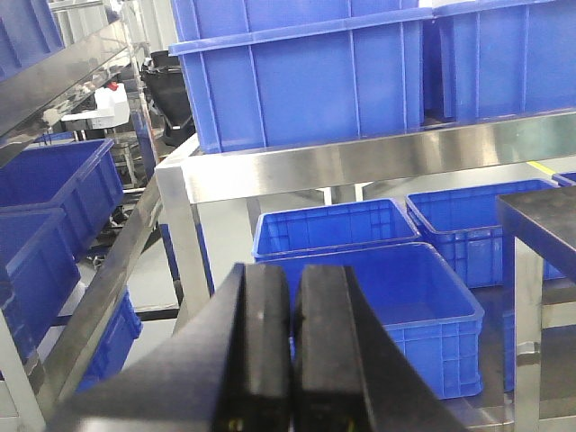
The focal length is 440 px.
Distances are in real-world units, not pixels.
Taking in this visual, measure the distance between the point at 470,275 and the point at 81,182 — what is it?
977 mm

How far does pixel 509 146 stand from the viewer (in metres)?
0.585

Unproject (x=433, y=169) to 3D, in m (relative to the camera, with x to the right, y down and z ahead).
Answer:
(0.207, -0.034, 0.598)

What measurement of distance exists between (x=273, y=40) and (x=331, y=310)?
565mm

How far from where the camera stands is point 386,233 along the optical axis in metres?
1.387

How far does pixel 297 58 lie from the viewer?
0.612 m

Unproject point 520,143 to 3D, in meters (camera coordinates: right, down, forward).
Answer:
(0.314, -0.066, 0.584)

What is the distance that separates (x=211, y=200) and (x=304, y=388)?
0.555 metres

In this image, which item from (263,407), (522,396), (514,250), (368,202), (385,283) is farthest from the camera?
(368,202)

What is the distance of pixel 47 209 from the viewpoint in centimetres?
93.0

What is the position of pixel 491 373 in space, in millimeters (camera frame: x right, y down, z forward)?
(413, 349, 870)

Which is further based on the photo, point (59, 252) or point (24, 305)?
point (59, 252)

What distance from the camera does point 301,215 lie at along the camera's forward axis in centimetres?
137.7

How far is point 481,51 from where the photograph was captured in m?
0.618

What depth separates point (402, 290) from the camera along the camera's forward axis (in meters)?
1.078

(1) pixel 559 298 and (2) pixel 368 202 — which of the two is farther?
(2) pixel 368 202

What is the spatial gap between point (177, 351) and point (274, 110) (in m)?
0.578

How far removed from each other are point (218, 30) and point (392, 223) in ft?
3.041

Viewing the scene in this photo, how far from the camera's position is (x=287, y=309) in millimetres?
100

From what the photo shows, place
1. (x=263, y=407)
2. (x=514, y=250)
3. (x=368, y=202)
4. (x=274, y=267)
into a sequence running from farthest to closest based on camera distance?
(x=368, y=202) > (x=514, y=250) > (x=274, y=267) > (x=263, y=407)

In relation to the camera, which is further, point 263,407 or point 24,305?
point 24,305

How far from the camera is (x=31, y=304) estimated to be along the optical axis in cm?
79.7

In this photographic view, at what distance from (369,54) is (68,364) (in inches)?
27.51
